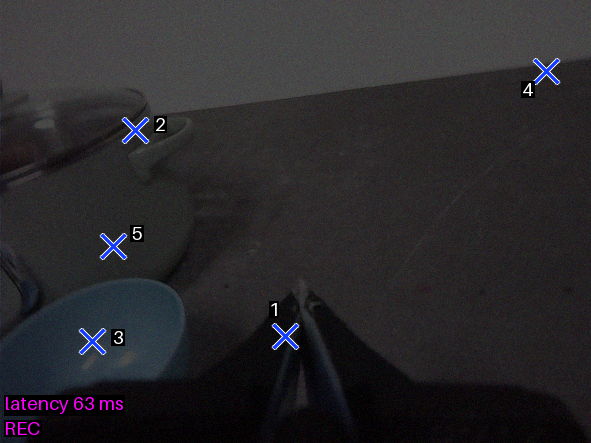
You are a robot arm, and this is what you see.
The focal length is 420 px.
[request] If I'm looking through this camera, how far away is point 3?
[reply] roughly 28.6 centimeters
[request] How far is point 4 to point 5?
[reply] roughly 63.9 centimeters
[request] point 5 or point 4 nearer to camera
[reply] point 5
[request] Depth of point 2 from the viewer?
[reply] roughly 31.6 centimeters
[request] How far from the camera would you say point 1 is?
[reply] roughly 9.8 centimeters
